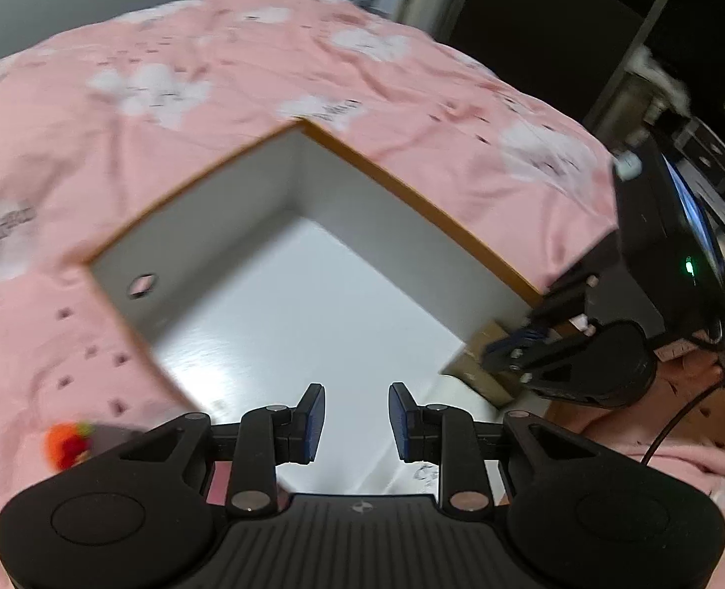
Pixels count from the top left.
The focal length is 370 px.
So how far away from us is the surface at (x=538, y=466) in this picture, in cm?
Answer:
About 6.5cm
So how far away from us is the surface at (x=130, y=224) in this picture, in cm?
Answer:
About 21.1cm
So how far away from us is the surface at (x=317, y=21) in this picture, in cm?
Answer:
About 72.1cm
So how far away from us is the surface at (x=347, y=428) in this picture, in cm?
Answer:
About 29.1cm
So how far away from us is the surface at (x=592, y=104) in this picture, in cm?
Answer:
About 147.0cm
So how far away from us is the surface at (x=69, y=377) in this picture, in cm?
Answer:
About 23.2cm
